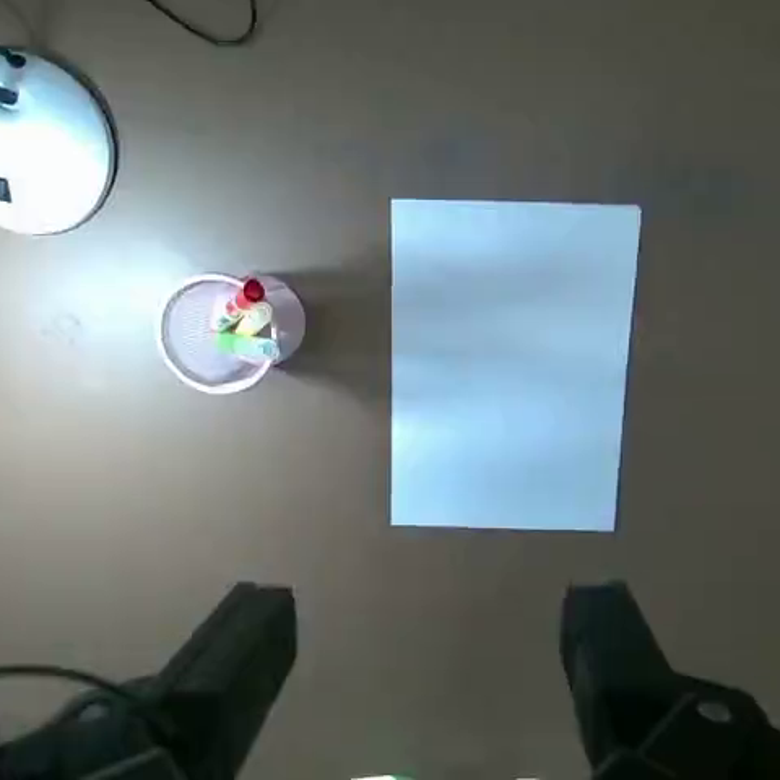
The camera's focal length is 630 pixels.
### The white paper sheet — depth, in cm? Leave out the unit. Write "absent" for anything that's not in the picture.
56.4

